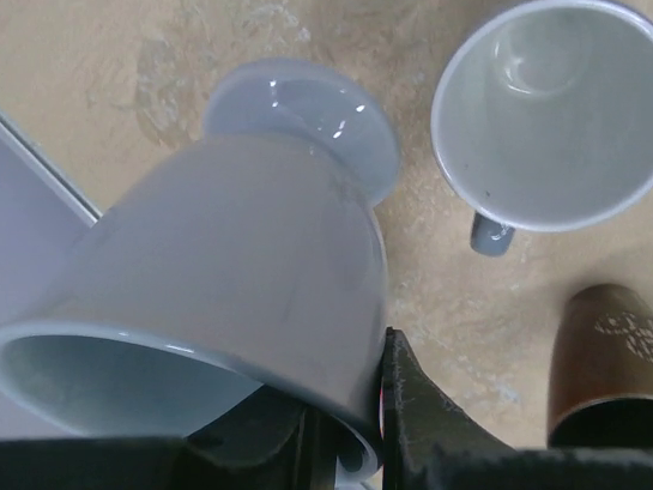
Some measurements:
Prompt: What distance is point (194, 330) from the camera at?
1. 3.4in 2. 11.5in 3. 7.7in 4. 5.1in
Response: 1. 3.4in

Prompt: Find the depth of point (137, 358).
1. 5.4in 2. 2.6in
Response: 1. 5.4in

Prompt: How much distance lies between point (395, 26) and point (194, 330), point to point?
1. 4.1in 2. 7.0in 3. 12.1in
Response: 2. 7.0in

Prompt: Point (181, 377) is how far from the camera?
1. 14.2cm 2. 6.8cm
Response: 1. 14.2cm

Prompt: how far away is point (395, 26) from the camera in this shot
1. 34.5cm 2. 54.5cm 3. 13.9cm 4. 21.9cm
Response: 4. 21.9cm

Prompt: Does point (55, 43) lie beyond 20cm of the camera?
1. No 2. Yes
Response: 2. Yes

